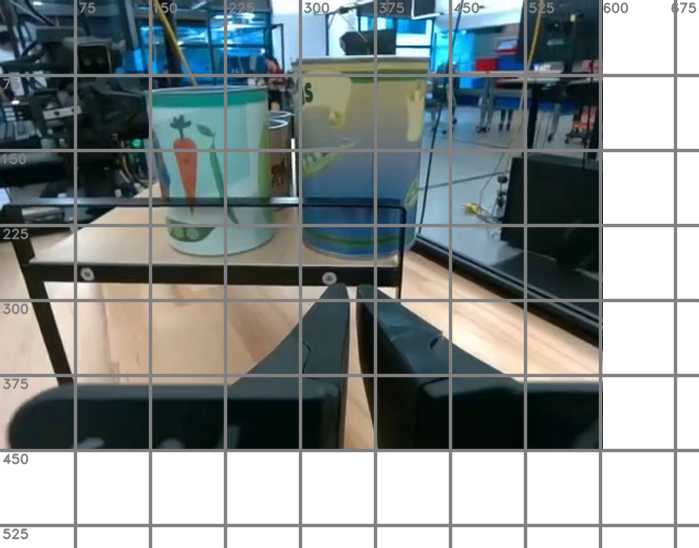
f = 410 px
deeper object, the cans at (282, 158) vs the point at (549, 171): point at (549, 171)
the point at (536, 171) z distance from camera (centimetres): 223
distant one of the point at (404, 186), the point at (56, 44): point at (56, 44)
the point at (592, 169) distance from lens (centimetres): 204
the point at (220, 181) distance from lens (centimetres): 21
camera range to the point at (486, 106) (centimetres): 399
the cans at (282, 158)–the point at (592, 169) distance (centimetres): 236
